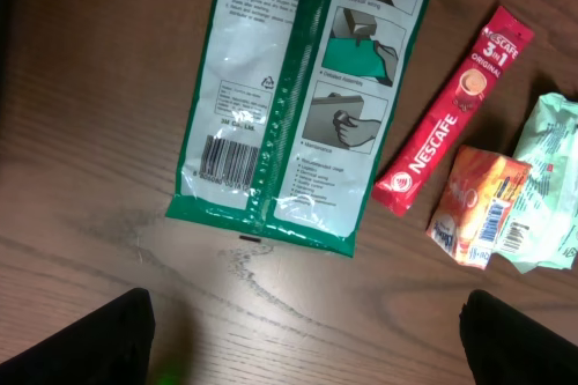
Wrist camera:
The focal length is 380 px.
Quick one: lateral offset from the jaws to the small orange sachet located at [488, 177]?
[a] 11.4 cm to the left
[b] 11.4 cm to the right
[b] 11.4 cm to the right
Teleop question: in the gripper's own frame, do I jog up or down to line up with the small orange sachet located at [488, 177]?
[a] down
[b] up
[a] down
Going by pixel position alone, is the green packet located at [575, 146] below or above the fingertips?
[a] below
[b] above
[b] above
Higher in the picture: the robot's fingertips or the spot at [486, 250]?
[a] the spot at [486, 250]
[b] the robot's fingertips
[a] the spot at [486, 250]
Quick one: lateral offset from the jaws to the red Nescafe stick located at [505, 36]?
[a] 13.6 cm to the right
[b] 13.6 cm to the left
[a] 13.6 cm to the right
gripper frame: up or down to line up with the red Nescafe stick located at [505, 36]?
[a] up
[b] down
[a] up
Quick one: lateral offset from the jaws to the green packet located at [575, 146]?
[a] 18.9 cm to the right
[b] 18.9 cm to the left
[a] 18.9 cm to the right
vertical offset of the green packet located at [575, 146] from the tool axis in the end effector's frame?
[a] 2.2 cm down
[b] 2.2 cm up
[a] 2.2 cm down
